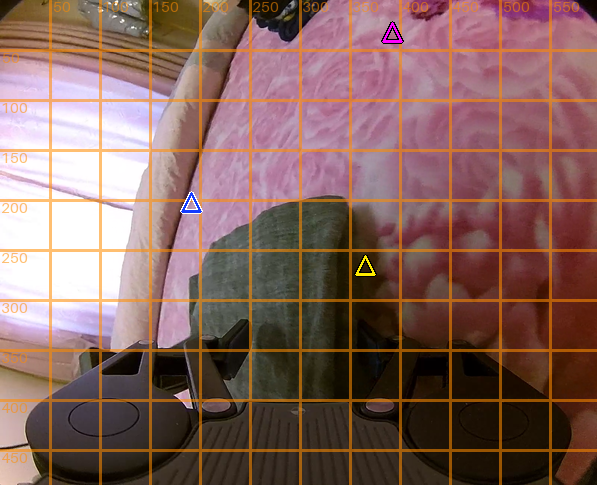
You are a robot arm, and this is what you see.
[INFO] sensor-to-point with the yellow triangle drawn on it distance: 153 mm
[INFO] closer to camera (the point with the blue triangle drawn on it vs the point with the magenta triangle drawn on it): the point with the magenta triangle drawn on it
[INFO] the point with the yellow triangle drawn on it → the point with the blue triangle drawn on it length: 507 mm
